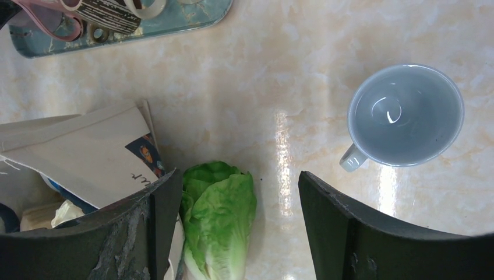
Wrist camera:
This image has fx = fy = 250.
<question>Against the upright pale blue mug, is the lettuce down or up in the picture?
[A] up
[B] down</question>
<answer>[B]</answer>
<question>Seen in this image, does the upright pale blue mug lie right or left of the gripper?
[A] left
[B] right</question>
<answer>[B]</answer>
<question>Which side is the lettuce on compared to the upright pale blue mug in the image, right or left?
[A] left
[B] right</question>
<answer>[A]</answer>
